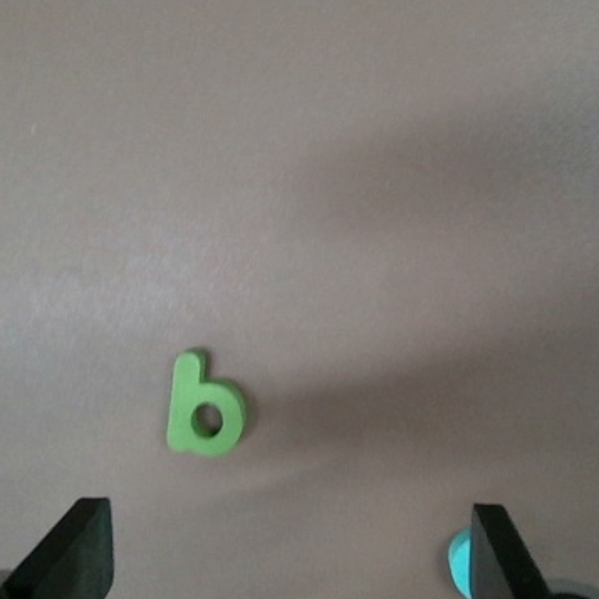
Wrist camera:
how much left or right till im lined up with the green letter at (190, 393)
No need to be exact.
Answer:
left by 4 centimeters
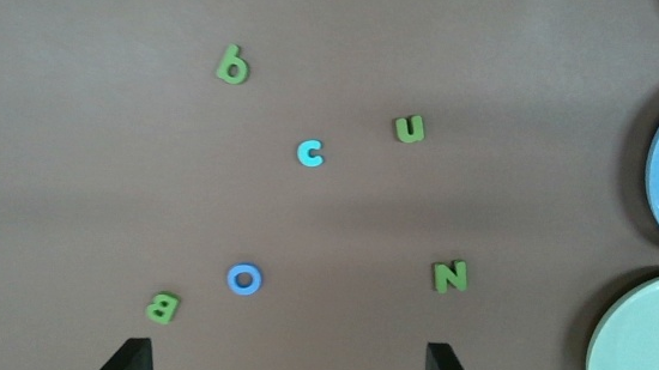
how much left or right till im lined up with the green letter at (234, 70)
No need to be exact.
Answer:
left by 7 centimeters
